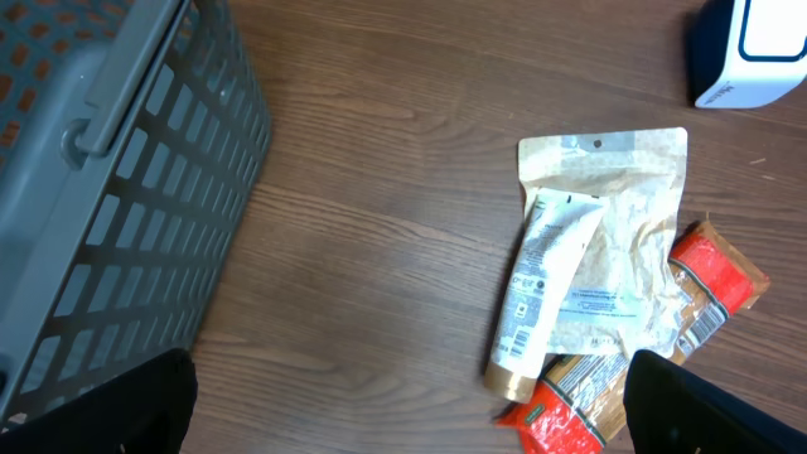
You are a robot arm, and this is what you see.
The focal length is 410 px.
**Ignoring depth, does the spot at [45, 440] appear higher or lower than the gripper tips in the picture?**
Lower

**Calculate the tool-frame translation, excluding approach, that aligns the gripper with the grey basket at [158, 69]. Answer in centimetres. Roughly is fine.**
Left 11 centimetres and up 6 centimetres

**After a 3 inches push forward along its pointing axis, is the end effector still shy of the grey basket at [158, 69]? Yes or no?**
Yes

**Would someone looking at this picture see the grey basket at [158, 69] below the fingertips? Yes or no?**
No

